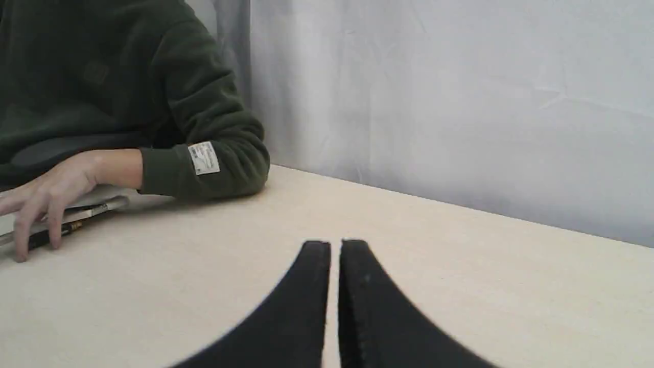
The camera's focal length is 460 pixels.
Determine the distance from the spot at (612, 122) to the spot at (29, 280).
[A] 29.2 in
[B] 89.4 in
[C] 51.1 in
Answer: [A]
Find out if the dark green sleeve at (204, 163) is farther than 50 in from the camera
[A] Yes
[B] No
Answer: [B]
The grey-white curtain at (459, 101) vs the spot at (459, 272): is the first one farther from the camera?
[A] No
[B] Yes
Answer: [B]
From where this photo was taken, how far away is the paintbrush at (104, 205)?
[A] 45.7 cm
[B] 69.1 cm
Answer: [B]
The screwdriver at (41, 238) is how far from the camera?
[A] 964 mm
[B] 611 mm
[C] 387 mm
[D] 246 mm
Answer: [B]
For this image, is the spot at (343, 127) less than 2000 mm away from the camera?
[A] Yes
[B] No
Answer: [A]
